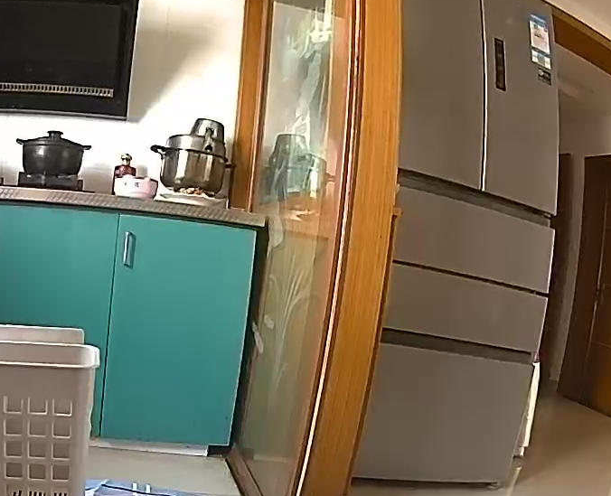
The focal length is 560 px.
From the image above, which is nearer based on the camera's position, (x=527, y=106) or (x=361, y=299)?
(x=361, y=299)

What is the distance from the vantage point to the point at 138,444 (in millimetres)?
1630

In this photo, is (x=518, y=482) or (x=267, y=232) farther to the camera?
(x=518, y=482)

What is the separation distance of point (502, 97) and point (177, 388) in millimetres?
1504

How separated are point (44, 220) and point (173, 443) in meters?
0.814

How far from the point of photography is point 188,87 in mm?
2195

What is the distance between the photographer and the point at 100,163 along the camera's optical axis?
79.95 inches

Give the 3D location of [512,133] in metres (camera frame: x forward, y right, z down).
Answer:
(1.859, 0.746, -0.425)

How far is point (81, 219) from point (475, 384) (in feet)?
4.536

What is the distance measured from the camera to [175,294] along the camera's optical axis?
1654 millimetres

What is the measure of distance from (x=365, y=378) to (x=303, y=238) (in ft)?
1.240

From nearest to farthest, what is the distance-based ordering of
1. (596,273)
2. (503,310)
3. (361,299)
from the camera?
(361,299), (503,310), (596,273)

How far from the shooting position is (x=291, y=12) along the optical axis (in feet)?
5.594

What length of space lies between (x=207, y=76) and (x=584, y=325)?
3.748 meters

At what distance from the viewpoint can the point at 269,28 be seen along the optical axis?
1.984m

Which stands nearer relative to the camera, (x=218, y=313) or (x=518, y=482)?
(x=218, y=313)

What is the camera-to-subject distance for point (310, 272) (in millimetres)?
1290

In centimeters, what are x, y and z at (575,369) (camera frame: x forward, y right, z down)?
(432.2, 237.7, 86.4)

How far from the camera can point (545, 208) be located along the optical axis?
1.908 meters

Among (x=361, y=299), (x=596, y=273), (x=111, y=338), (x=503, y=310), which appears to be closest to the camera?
(x=361, y=299)

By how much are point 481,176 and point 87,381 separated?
168.3 cm

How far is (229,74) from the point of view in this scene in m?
2.251

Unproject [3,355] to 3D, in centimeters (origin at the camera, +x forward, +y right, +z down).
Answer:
(38.2, -23.4, 7.9)
